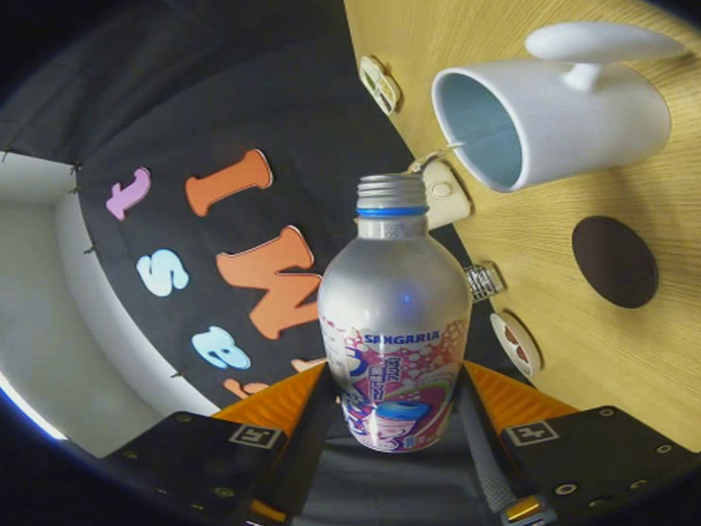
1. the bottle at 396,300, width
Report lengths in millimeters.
About 57 mm.
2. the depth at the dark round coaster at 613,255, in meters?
It's about 0.177 m away.
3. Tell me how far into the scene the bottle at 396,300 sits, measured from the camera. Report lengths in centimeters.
I'd say 10.3 cm.
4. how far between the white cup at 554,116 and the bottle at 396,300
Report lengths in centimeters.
Around 9.5 cm.
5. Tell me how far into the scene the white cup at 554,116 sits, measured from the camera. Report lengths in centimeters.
Roughly 7.9 cm.
